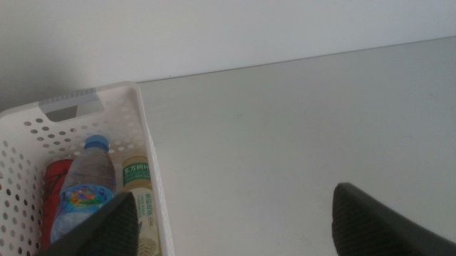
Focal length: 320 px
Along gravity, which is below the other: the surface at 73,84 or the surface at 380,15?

The surface at 73,84.

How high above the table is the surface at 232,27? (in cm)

10.0 centimeters.

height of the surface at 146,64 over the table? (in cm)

4.4 centimeters.

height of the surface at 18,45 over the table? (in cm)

12.7 centimeters.

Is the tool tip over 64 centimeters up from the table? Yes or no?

No.

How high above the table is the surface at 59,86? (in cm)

2.7 centimeters.

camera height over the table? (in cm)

42.8 centimeters.

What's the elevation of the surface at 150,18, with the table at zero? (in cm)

14.0 centimeters.

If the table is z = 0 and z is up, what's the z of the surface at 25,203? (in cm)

6.6 centimeters.

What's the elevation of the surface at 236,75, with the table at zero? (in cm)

0.0 centimeters.

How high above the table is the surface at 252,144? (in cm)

0.0 centimeters.

